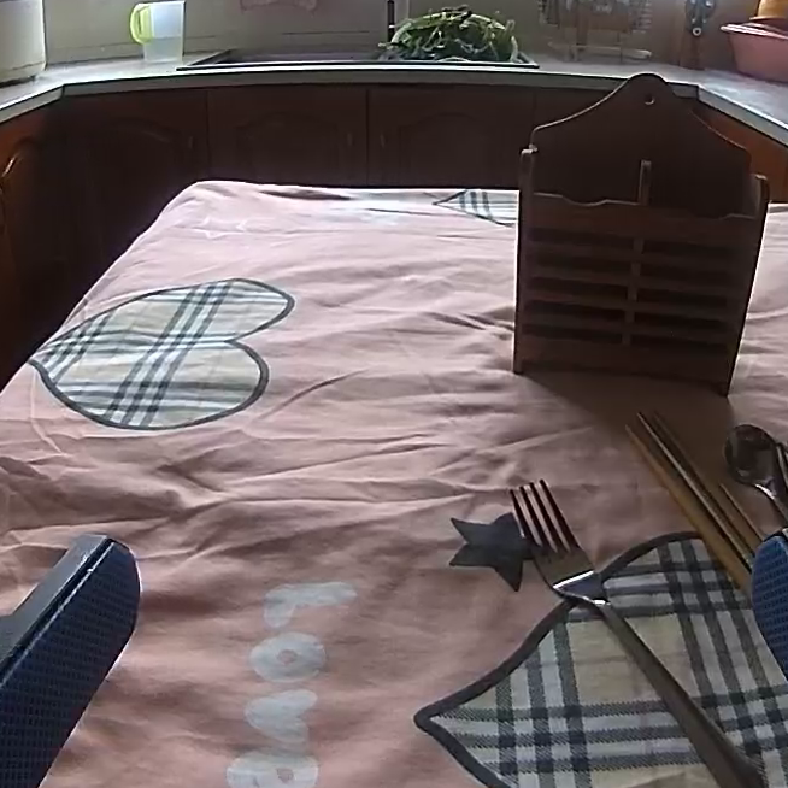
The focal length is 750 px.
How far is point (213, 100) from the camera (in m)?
1.516
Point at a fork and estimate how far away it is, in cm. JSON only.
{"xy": [559, 556], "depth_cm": 31.9}
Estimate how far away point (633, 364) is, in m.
0.458
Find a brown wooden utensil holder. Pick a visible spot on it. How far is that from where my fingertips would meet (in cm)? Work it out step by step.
Where the fingertips would meet: pixel (438, 516), depth ≈ 13.1 cm
Brown wooden utensil holder: pixel (640, 219), depth ≈ 41.8 cm
Forward = object depth - fingertip depth = 41.8 - 13.1 = 28.7 cm
Right of the fingertips ≈ 11.6 cm
Down from the fingertips ≈ -9.4 cm
Straight-line distance = sqrt(forward^2 + right^2 + down^2) = sqrt(28.7^2 + 11.6^2 + (-9.4)^2) = 32.4 cm
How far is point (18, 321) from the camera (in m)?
1.388
